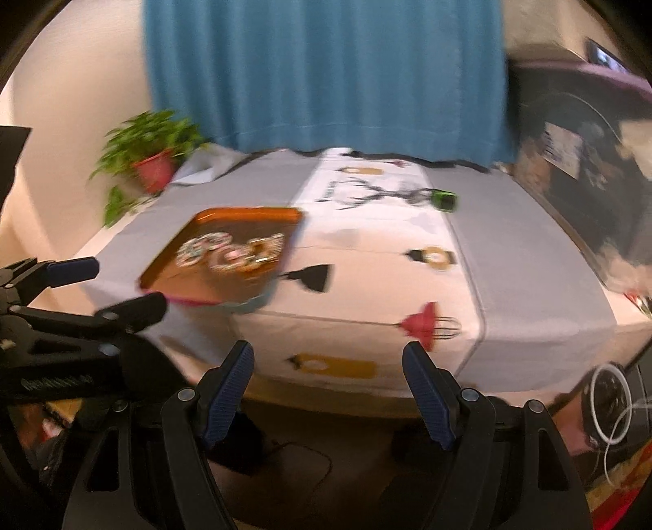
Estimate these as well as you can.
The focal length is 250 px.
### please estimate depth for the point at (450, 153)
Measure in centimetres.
~64.0cm

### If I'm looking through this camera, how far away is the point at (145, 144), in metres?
~0.565m

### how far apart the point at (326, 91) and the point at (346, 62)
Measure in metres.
~0.122m

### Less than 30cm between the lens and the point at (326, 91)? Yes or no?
No

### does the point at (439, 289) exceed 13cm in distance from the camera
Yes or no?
Yes

